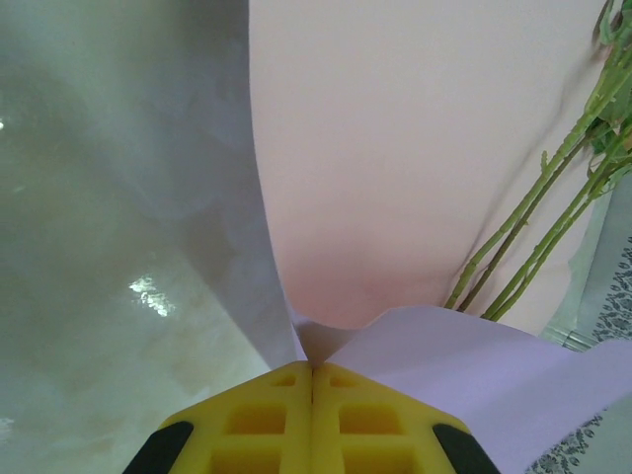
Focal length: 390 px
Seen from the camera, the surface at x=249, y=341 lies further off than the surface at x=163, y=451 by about 8 centimetres.
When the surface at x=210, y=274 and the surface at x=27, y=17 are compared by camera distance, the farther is the surface at x=210, y=274.
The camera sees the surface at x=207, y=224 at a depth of 11 centimetres.
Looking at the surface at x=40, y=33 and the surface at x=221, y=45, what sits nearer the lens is the surface at x=40, y=33.
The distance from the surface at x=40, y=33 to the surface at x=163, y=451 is 8 centimetres.
